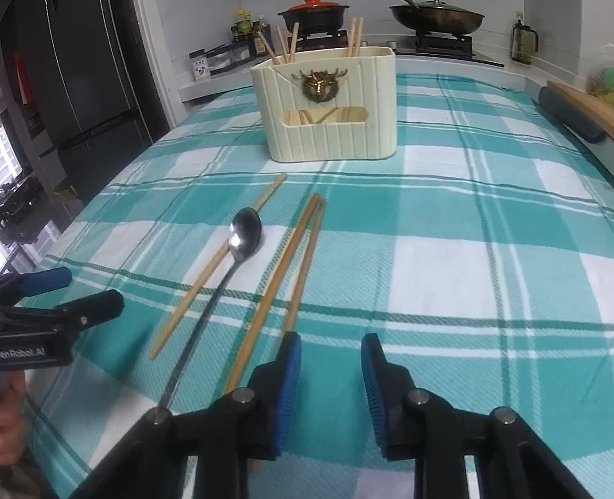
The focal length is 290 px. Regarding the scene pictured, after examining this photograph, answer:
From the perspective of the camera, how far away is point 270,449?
0.063 meters

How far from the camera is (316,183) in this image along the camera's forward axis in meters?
0.301

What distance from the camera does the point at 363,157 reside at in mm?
325

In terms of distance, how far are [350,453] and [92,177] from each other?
1.569 m

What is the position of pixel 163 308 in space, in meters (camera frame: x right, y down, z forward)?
(-0.119, 0.047, 0.215)

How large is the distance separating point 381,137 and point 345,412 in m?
0.278

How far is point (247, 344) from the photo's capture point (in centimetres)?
17.9

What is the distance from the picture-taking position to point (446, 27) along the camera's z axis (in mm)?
615

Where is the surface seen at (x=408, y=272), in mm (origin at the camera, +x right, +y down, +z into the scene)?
(74, 16, 201)

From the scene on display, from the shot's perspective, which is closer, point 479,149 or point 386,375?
point 386,375

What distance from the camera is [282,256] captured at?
0.753 feet

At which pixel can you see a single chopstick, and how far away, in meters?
(212, 267), 0.238 meters

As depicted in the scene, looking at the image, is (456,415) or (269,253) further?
(269,253)

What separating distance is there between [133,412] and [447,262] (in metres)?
0.253

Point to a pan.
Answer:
(435,16)

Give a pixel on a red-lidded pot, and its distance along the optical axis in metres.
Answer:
(314, 14), 0.723 metres

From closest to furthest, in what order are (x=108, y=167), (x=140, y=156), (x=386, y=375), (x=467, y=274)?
(x=386, y=375) → (x=467, y=274) → (x=140, y=156) → (x=108, y=167)

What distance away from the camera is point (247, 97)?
662 mm

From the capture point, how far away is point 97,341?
0.652ft

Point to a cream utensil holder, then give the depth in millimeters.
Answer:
(330, 103), 284 millimeters

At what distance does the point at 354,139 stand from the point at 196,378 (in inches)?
11.11

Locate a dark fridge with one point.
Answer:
[85, 78]

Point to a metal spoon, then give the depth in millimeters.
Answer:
[245,233], 238 millimeters
